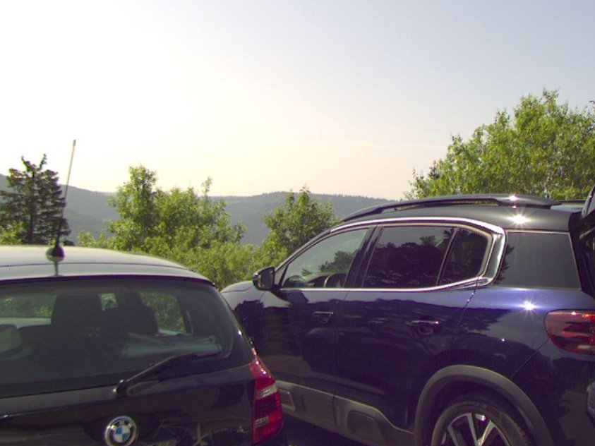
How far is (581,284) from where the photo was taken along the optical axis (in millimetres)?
3131

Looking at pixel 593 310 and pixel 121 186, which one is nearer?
pixel 593 310

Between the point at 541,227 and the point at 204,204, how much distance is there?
17176 millimetres

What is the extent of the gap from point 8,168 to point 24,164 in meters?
1.25

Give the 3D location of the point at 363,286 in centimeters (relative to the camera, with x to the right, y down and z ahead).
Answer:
(42, 38, 438)

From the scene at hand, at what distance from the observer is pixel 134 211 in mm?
18365

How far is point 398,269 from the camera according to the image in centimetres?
425

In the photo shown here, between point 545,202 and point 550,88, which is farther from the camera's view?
point 550,88

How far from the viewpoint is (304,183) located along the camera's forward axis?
3367 cm

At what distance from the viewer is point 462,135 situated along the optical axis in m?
21.0

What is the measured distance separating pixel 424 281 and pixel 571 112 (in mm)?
20181

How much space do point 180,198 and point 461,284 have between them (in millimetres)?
15402

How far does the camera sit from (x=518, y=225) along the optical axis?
3.48 m

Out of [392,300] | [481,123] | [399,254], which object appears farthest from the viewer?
[481,123]

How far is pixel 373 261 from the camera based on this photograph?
4307mm

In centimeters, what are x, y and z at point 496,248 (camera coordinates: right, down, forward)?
(101, 12, 348)

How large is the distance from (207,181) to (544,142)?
10666 millimetres

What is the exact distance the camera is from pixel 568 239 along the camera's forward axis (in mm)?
3346

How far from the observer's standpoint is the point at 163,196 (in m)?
20.0

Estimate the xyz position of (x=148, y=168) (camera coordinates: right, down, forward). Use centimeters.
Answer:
(-378, -136, 1827)

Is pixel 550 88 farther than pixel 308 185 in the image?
No

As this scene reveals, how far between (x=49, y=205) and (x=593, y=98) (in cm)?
5075

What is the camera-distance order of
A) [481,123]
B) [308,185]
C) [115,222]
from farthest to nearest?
[308,185], [481,123], [115,222]
